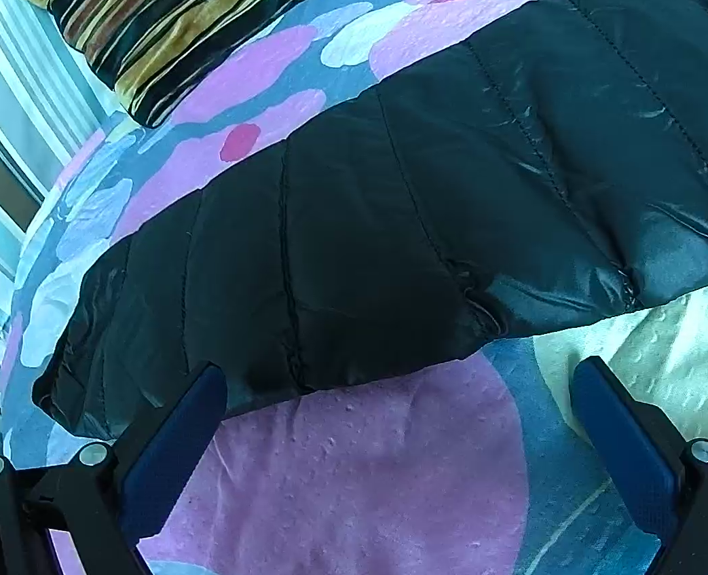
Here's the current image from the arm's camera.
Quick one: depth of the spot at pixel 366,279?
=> roughly 122 millimeters
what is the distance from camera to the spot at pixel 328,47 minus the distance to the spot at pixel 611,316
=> roughly 198 millimeters
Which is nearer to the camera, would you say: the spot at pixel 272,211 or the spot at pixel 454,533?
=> the spot at pixel 454,533
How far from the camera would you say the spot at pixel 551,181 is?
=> roughly 114 millimeters
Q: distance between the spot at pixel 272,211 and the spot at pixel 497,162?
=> roughly 84 millimeters
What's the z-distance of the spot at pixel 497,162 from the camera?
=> roughly 124 millimeters
